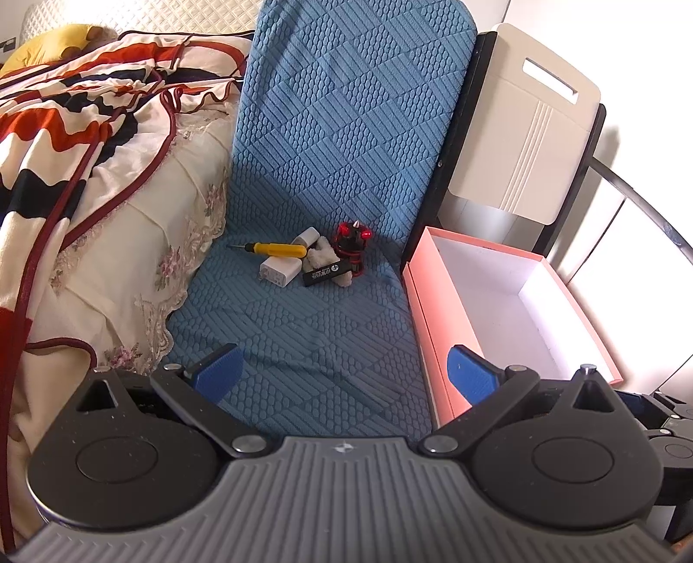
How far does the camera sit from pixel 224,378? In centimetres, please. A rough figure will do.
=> 12
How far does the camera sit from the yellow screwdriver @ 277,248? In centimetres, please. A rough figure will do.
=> 53
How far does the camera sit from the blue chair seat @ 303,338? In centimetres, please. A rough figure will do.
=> 45
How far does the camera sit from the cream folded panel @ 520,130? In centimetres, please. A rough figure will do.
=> 49
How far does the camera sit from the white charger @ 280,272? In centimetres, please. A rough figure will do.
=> 51
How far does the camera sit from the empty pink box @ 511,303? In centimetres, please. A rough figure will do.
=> 66
